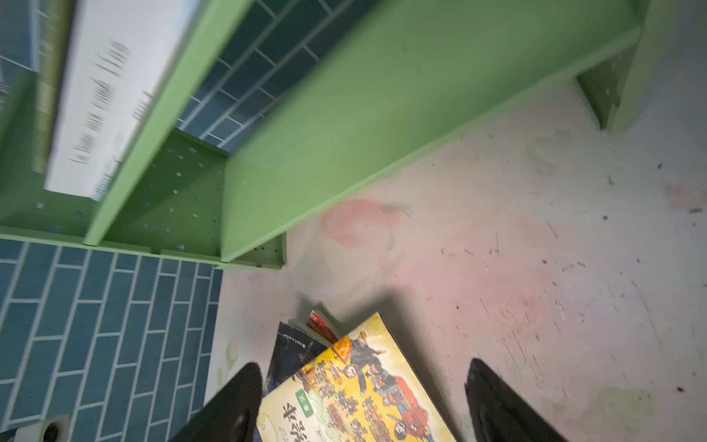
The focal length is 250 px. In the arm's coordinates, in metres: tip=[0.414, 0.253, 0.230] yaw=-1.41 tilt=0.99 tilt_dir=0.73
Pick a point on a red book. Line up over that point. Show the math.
Red book: at (323, 325)
Spot straight below the gripper: (494, 338)
Gap right in the picture ≈ -0.231 m
Gap up in the picture ≈ 0.008 m
Picture right, in the arm's axes = (cos(yaw), sin(yaw)) = (cos(-1.41), sin(-1.41)) = (0.160, -0.987)
Picture up, in the arm's axes = (-sin(yaw), cos(yaw)) = (0.987, 0.160)
Move = gap right * picture right + gap up * picture up = -0.231 * (0.160, -0.987) + 0.008 * (0.987, 0.160) = (-0.029, 0.229) m
Goal = tip + move = (0.414, 0.253) + (-0.029, 0.229) = (0.385, 0.482) m
Distance to move = sqrt((-0.029)^2 + 0.229^2) = 0.231 m
Lined up already (within 0.02 m)? 0.231 >= 0.02, so no
